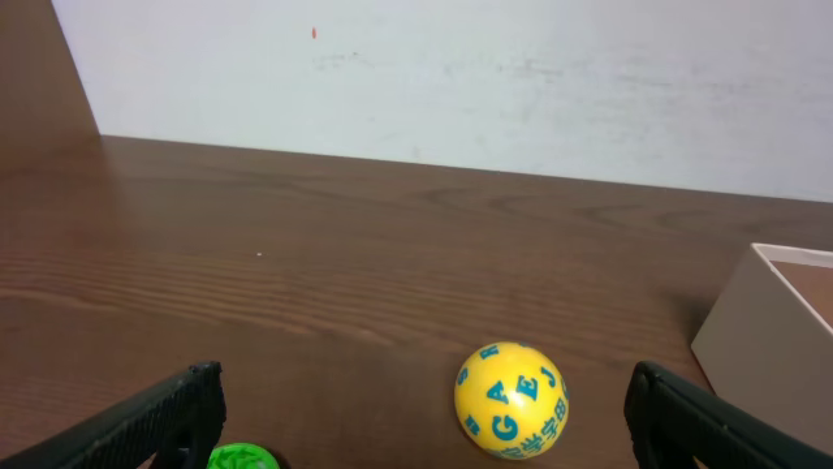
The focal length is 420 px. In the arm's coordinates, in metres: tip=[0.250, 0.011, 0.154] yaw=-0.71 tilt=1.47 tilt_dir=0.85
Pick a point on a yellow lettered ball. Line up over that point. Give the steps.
Yellow lettered ball: at (510, 390)
Spot straight below the gripper: below the image
Offset right in the image ≈ 0.057 m
Offset up in the image ≈ 0.084 m
Image right, in the arm's axes = (cos(yaw), sin(yaw)) = (cos(-0.71), sin(-0.71)) = (0.758, -0.652)
Image up, in the arm's axes = (-sin(yaw), cos(yaw)) = (0.652, 0.758)
Move = offset right × image right + offset up × image up = 0.057 × (0.758, -0.652) + 0.084 × (0.652, 0.758) = (0.098, 0.027) m
Target = tip + move = (0.250, 0.011) + (0.098, 0.027) = (0.348, 0.038) m
Distance to move = √(0.098² + 0.027²) = 0.102 m
Lined up already (within 0.02 m)? 0.102 ≥ 0.02, so no
